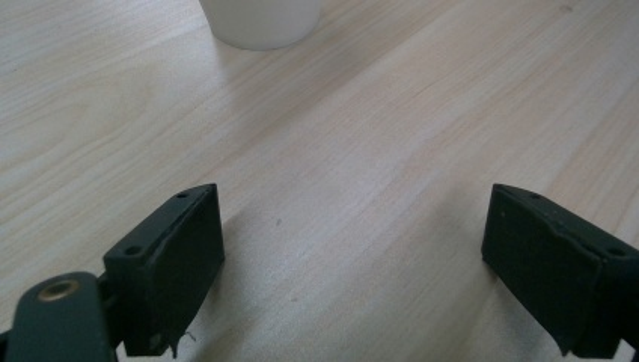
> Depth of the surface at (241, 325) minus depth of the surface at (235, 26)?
About -0.062 m.
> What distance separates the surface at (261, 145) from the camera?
Its depth is about 0.131 m.
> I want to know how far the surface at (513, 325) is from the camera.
About 0.096 m.
